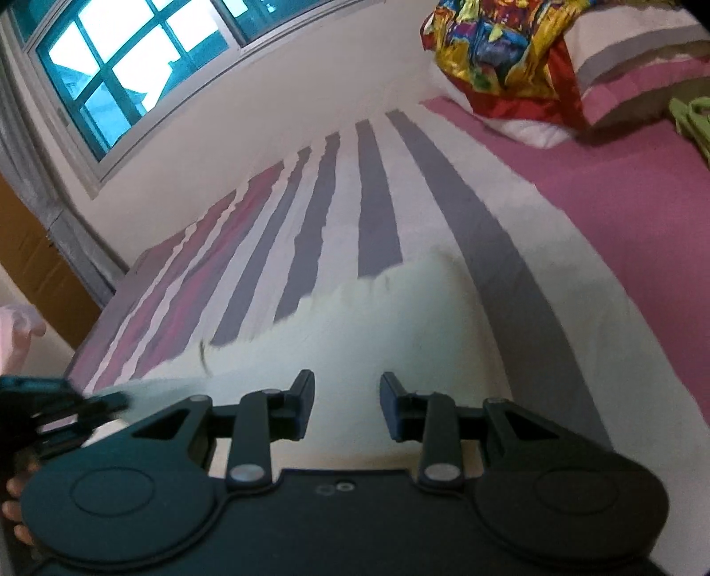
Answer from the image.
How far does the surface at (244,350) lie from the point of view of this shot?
About 325 mm.

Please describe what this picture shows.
A black gripper faces a cream-white cloth on a bed with a striped sheet, with another dark device and part of a hand at the left, a window above, and a colourful patterned fabric item at the upper right.

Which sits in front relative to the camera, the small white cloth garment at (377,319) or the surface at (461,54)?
The small white cloth garment at (377,319).

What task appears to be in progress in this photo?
A piece of cloth appears to be being folded or arranged on a bed.

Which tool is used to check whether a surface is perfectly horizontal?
A spirit level

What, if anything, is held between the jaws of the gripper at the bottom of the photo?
The jaws are open and nothing is visibly held between them.

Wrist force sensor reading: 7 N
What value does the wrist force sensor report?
7 N

